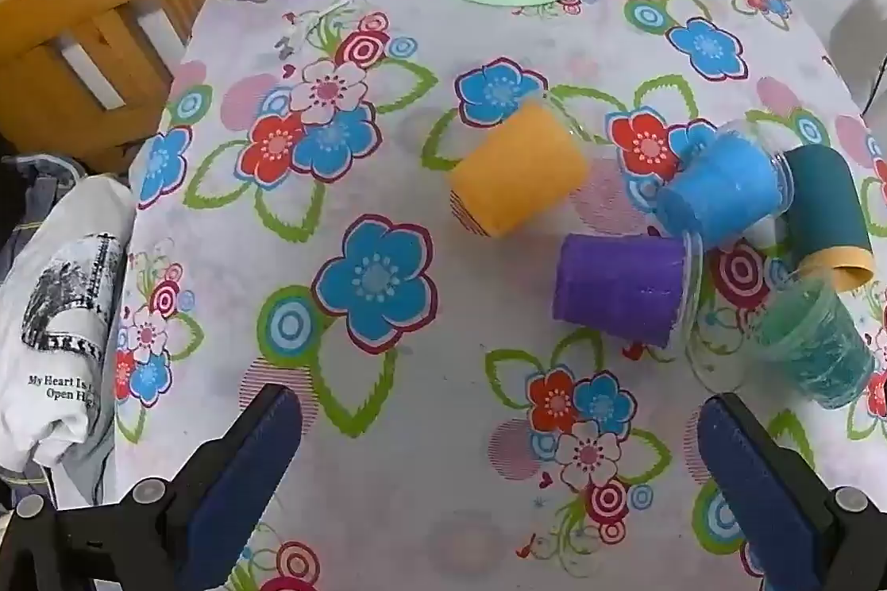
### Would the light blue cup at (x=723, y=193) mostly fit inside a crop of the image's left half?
no

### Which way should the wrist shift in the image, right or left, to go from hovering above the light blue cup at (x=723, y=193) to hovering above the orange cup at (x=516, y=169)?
left

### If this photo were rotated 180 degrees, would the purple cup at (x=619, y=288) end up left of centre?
yes

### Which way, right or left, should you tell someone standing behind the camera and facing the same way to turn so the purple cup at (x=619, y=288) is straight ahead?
right

